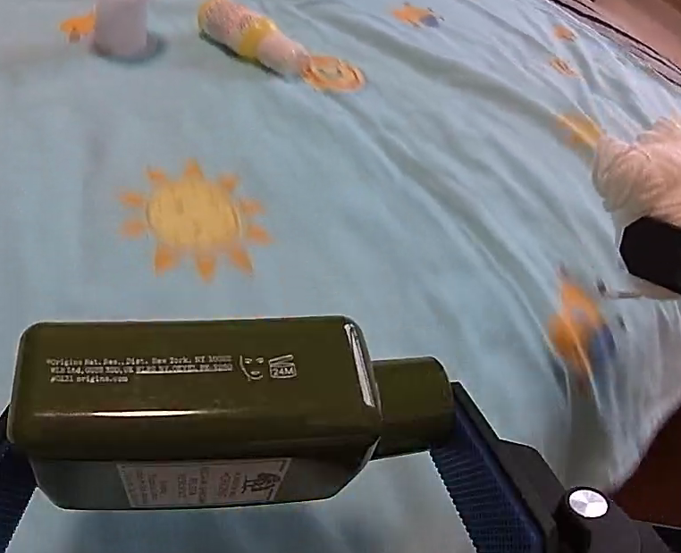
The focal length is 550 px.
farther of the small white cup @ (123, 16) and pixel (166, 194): The small white cup @ (123, 16).
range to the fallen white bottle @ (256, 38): 31.4 cm.
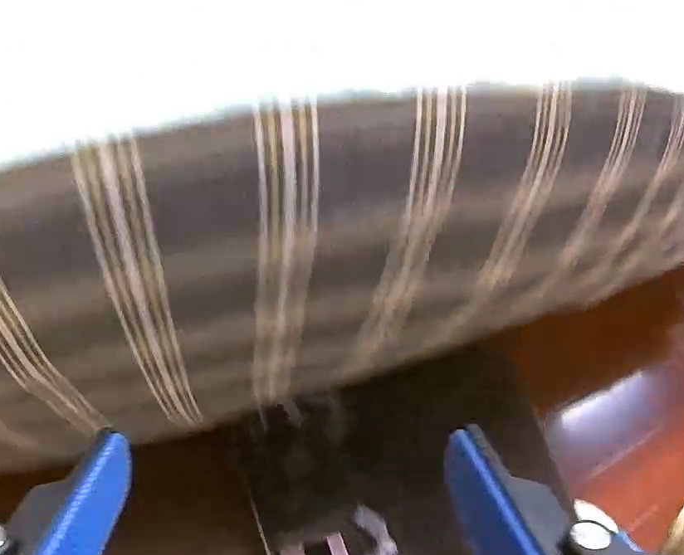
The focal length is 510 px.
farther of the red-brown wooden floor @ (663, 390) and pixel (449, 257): The red-brown wooden floor @ (663, 390).
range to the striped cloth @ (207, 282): 13.1 cm.
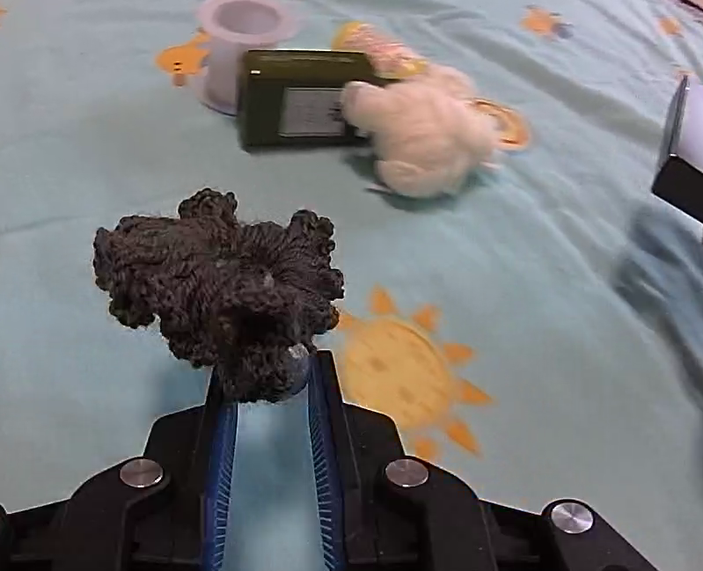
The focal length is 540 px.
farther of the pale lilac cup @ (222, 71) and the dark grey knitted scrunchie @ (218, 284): The pale lilac cup.
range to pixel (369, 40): 26.5 cm.
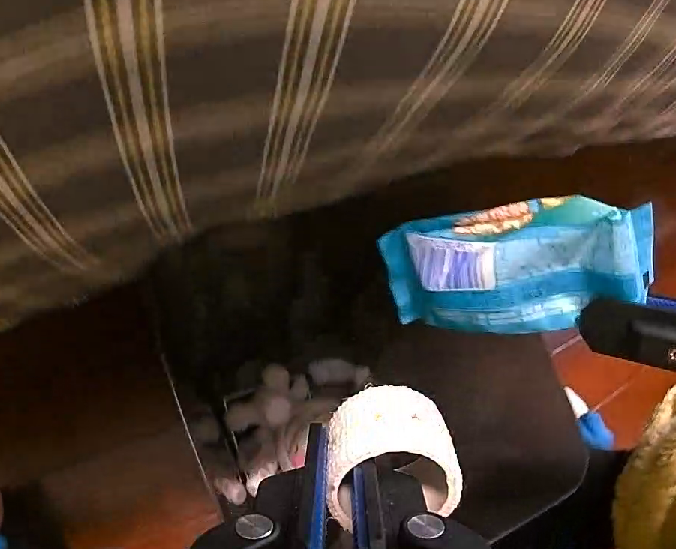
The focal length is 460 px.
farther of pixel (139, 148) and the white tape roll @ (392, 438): Pixel (139, 148).
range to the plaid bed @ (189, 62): 9.7 cm.
